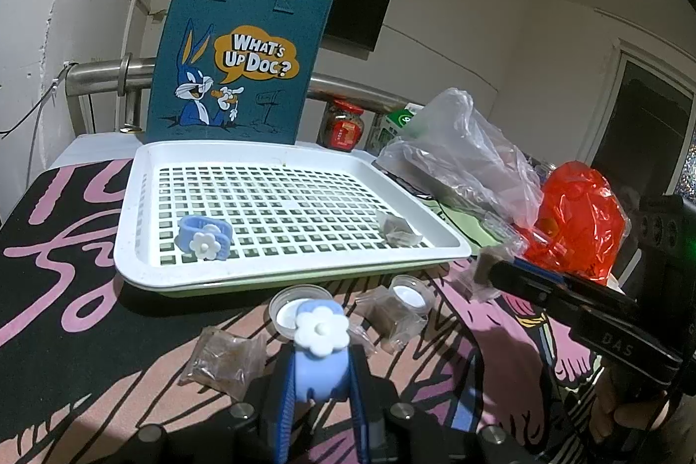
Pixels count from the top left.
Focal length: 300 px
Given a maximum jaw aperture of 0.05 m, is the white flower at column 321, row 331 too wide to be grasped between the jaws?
no
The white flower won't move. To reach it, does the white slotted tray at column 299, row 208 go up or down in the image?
down
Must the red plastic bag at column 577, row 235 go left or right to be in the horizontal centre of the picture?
left
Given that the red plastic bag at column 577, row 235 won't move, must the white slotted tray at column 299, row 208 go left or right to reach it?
right
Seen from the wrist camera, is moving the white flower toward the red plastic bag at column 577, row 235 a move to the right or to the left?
right
